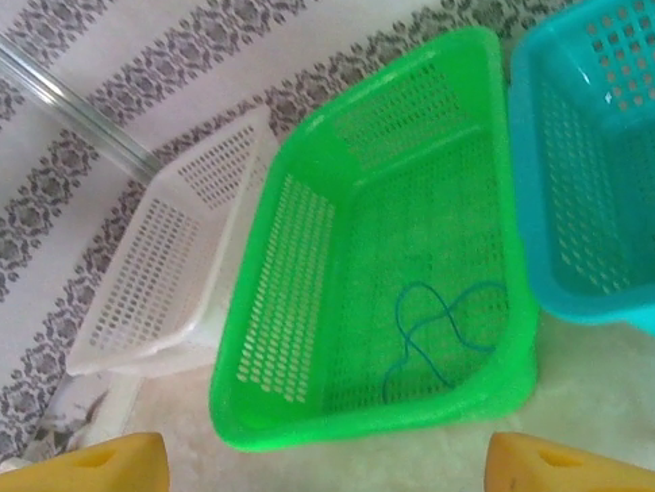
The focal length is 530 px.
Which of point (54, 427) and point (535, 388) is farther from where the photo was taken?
point (54, 427)

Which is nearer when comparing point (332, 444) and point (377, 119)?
point (332, 444)

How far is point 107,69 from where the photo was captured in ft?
2.549

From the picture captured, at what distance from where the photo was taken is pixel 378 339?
1.529 feet

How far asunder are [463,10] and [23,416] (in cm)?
78.3

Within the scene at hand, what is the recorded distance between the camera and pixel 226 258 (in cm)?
53.1

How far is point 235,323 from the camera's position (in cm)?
45.7

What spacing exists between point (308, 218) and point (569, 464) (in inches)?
19.63

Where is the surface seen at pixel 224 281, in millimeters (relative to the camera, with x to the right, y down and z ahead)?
(-101, 36, 524)

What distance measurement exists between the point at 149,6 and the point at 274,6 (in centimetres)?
17.2

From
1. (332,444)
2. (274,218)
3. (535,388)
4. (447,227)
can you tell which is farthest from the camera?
(274,218)

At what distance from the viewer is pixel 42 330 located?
790 millimetres

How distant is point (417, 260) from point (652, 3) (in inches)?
10.23

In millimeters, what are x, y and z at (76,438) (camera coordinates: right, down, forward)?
(-312, 239, 647)

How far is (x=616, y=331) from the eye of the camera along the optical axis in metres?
0.341

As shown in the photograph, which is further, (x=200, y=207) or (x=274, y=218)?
(x=200, y=207)

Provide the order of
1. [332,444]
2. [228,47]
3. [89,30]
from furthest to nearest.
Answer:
1. [89,30]
2. [228,47]
3. [332,444]

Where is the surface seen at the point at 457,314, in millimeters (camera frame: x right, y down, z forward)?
(104, 55, 426)

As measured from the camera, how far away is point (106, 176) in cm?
89.7

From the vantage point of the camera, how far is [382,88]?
541 mm

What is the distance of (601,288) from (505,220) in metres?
0.066

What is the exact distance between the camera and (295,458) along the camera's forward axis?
0.455 meters

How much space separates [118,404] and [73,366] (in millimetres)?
87
